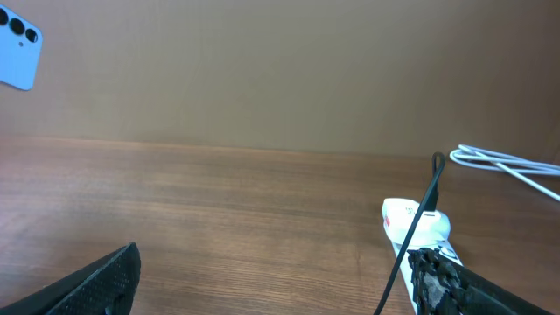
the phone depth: 274 millimetres
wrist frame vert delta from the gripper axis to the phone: Up by 66 millimetres
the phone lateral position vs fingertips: Left by 252 millimetres
